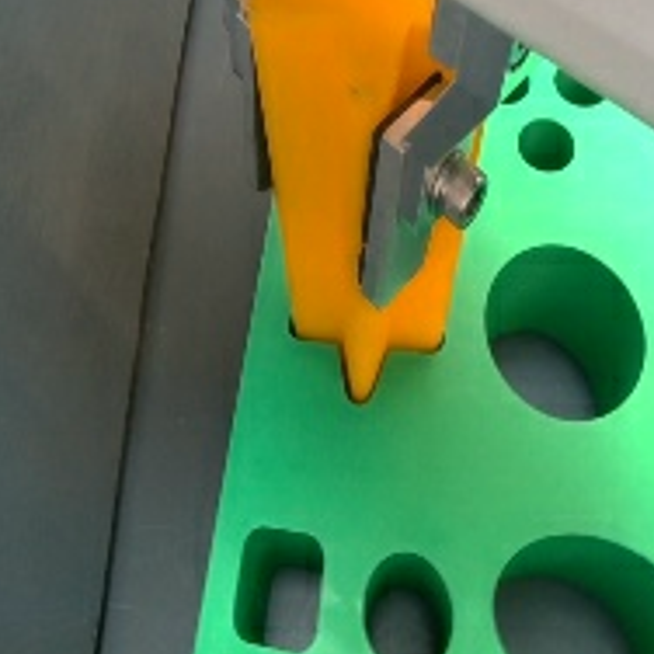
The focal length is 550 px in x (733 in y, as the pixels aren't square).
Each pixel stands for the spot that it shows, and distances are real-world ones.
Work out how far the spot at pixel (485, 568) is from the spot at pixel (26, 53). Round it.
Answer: 26 cm
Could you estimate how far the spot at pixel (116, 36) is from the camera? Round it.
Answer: 30 cm
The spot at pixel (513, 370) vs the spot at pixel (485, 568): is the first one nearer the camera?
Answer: no
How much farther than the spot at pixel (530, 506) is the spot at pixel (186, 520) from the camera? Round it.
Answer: 6 cm
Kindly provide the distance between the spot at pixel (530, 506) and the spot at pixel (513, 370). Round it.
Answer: 8 cm
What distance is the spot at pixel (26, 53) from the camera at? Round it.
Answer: 26 cm
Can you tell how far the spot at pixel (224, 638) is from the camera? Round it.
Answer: 16 cm
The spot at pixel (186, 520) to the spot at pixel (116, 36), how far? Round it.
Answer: 21 cm
